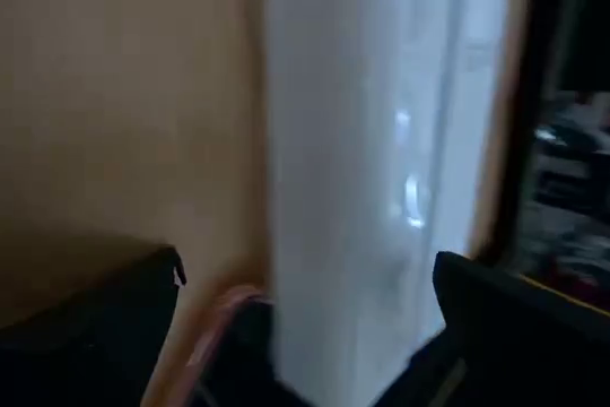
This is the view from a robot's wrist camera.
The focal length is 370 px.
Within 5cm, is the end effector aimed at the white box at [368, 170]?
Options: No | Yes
Yes
